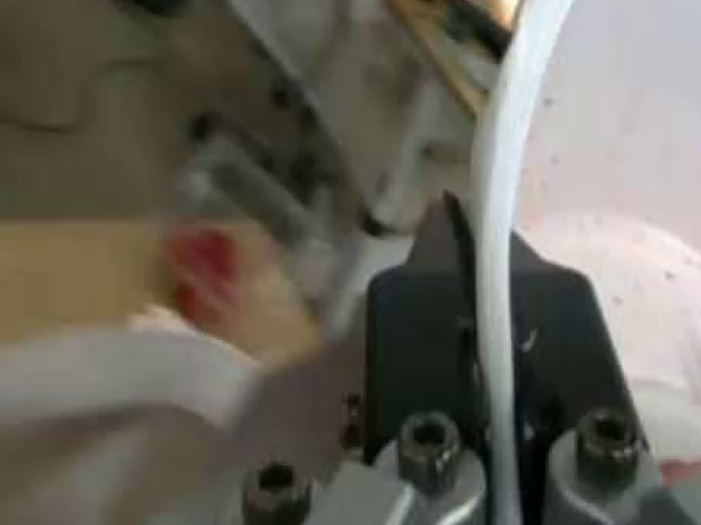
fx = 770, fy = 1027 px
Does point (319, 3) lie farther from the camera than point (391, 7)? Reply YES or NO.
YES.
Report the depth value at point (432, 375).
0.11 m.
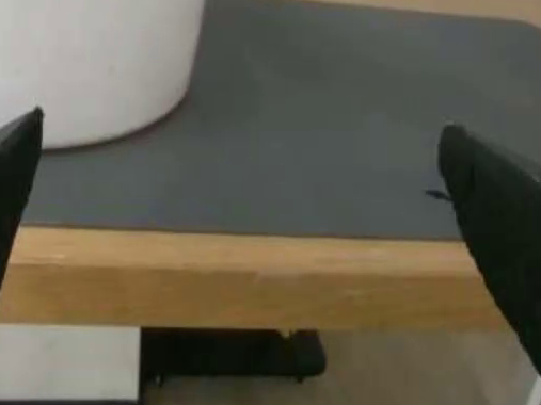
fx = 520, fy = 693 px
Report the depth value at point (494, 5).
0.75 m.
